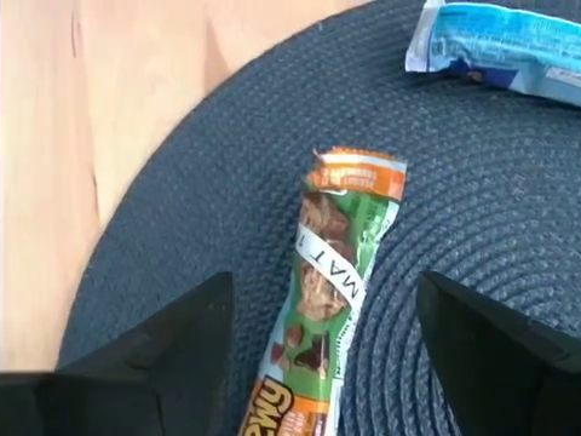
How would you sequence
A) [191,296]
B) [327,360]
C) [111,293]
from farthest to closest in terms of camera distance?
[111,293] > [327,360] > [191,296]

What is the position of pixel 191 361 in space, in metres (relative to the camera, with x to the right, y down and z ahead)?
(-0.018, 0.027, 0.072)

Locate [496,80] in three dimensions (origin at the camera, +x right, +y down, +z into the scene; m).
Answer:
(0.085, -0.057, 0.163)

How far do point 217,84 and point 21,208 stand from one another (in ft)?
0.36

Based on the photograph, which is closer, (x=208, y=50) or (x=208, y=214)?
(x=208, y=214)

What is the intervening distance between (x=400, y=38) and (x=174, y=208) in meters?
0.14

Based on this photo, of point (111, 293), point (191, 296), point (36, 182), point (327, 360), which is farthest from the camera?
point (36, 182)

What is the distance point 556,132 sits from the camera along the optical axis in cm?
16.8

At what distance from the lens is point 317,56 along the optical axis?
0.20 meters

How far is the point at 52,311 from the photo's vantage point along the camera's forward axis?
16.4 cm

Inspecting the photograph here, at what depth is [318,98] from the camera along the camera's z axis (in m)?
0.19

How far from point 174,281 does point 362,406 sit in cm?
8.7

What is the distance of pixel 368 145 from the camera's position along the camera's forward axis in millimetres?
175

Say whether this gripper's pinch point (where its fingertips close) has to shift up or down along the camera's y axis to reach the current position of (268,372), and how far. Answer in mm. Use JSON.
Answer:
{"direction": "down", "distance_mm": 32}

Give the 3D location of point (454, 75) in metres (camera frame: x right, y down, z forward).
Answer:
(0.076, -0.066, 0.182)

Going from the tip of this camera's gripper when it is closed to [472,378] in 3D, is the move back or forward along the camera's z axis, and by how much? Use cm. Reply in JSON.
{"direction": "back", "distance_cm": 3.1}

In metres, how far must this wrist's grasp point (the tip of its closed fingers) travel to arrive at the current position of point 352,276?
0.03

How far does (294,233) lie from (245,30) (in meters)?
0.12

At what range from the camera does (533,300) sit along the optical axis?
0.477 ft

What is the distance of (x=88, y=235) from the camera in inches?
6.87

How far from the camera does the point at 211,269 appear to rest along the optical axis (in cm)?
16.3

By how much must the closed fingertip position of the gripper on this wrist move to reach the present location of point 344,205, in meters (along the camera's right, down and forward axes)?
(0.009, -0.023, 0.030)

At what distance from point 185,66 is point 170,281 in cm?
11.3

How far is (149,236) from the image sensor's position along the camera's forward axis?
0.17m

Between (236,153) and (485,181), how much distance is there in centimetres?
10.9

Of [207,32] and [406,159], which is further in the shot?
[207,32]

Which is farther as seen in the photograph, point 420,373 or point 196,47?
point 196,47
